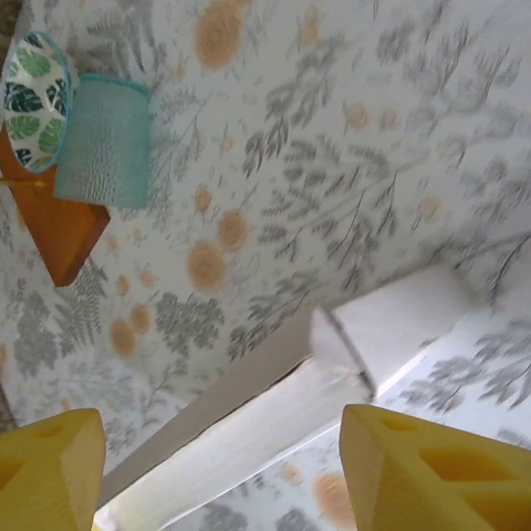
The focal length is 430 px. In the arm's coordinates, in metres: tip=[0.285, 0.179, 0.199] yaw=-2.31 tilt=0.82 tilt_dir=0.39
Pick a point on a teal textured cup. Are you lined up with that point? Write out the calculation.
Teal textured cup: at (105, 157)
Where the gripper would land if it went straight down: (352, 360)
Gap right in the picture ≈ -0.233 m
Gap up in the picture ≈ 0.091 m
Picture right, in the arm's axes = (cos(yaw), sin(yaw)) = (cos(-2.31), sin(-2.31)) = (-0.674, -0.739)
Picture up, in the arm's axes = (-sin(yaw), cos(yaw)) = (0.739, -0.674)
Move = gap right * picture right + gap up * picture up = -0.233 * (-0.674, -0.739) + 0.091 * (0.739, -0.674) = (0.224, 0.111) m
Goal = tip + move = (0.285, 0.179) + (0.224, 0.111) = (0.509, 0.290) m
Length of the move = sqrt(0.224^2 + 0.111^2) = 0.250 m
Lined up (within 0.02 m)? 0.250 >= 0.02, so no
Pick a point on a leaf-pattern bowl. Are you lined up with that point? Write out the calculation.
Leaf-pattern bowl: at (41, 76)
Where the gripper would land if it went straight down: (352, 360)
Gap right in the picture ≈ -0.372 m
Gap up in the picture ≈ 0.186 m
Picture right, in the arm's axes = (cos(yaw), sin(yaw)) = (cos(-2.31), sin(-2.31)) = (-0.674, -0.739)
Picture up, in the arm's axes = (-sin(yaw), cos(yaw)) = (0.739, -0.674)
Move = gap right * picture right + gap up * picture up = -0.372 * (-0.674, -0.739) + 0.186 * (0.739, -0.674) = (0.388, 0.150) m
Goal = tip + move = (0.285, 0.179) + (0.388, 0.150) = (0.673, 0.329) m
Length of the move = sqrt(0.388^2 + 0.150^2) = 0.416 m
Lined up (within 0.02 m)? 0.416 >= 0.02, so no
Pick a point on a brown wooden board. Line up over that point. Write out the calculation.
Brown wooden board: at (65, 229)
Where the gripper would land if it went straight down: (352, 360)
Gap right in the picture ≈ -0.373 m
Gap up in the picture ≈ 0.034 m
Picture right, in the arm's axes = (cos(yaw), sin(yaw)) = (cos(-2.31), sin(-2.31)) = (-0.674, -0.739)
Picture up, in the arm's axes = (-sin(yaw), cos(yaw)) = (0.739, -0.674)
Move = gap right * picture right + gap up * picture up = -0.373 * (-0.674, -0.739) + 0.034 * (0.739, -0.674) = (0.277, 0.253) m
Goal = tip + move = (0.285, 0.179) + (0.277, 0.253) = (0.562, 0.432) m
Length of the move = sqrt(0.277^2 + 0.253^2) = 0.375 m
Lined up before the move (within 0.02 m)? 0.375 >= 0.02, so no
